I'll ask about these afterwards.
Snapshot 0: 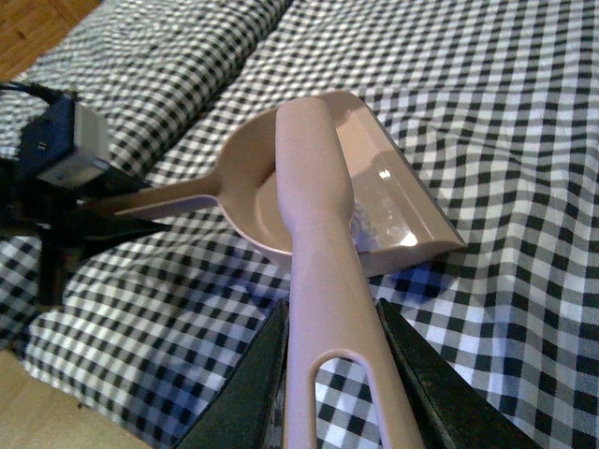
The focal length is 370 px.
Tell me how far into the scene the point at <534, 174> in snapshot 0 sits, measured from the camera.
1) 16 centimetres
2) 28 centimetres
2) 28 centimetres
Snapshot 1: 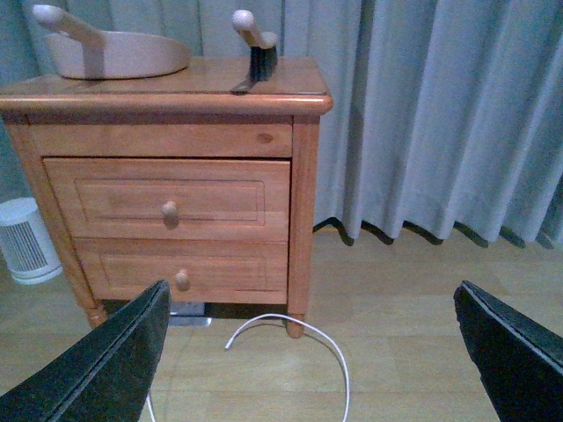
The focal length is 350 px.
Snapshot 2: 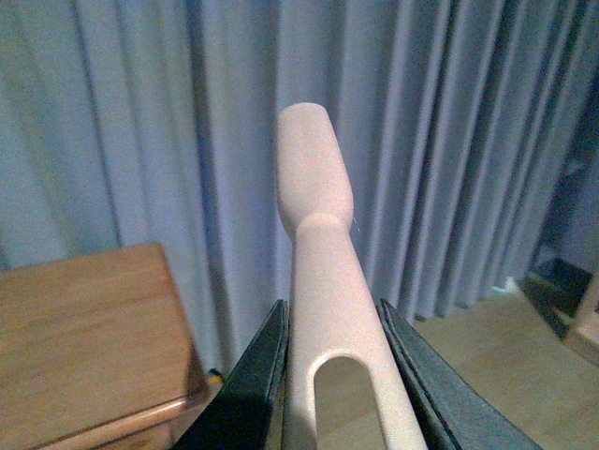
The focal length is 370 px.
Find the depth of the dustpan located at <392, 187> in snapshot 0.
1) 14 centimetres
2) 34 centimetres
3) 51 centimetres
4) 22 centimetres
2) 34 centimetres
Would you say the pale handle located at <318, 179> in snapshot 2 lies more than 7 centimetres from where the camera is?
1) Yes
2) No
1) Yes
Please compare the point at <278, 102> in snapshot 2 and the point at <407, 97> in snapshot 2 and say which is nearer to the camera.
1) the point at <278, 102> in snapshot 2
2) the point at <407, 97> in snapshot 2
1) the point at <278, 102> in snapshot 2
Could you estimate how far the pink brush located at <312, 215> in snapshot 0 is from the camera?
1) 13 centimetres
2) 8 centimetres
1) 13 centimetres
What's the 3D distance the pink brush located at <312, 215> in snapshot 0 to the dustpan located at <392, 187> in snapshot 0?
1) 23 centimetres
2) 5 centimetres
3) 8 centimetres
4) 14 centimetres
1) 23 centimetres
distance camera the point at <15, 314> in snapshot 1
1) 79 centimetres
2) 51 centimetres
1) 79 centimetres
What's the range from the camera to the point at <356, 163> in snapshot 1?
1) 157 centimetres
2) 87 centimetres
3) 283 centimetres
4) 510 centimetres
2) 87 centimetres
